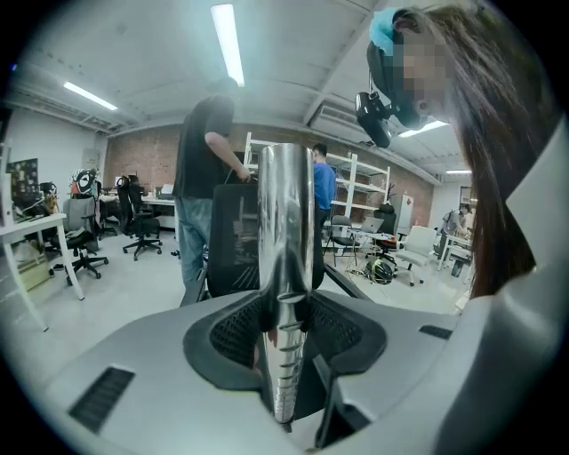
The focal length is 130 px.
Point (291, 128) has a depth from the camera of 2.773 m.
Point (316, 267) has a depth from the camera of 0.584 m.
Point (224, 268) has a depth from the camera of 0.482 m.
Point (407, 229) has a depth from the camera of 3.187 m.
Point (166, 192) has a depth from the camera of 2.251 m.
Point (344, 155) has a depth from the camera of 3.112 m.
